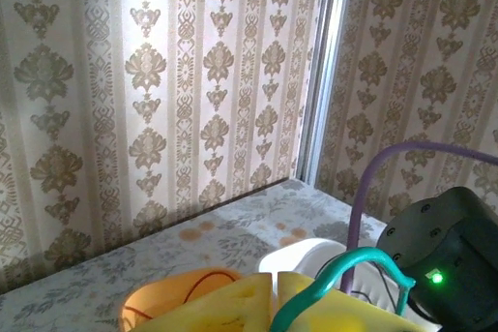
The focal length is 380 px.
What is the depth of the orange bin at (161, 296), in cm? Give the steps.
Actual size ≈ 14.0 cm
Edge pixels: (119, 316), (222, 268)
Size in pixels = √((222 - 119)² + (316 - 268)²) = 114 px
Depth = focal length · actual size / size in pixels = 380 · 14.0 / 114 = 46.7 cm
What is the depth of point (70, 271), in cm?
56.4
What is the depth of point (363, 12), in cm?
77.8
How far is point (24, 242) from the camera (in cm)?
52.6
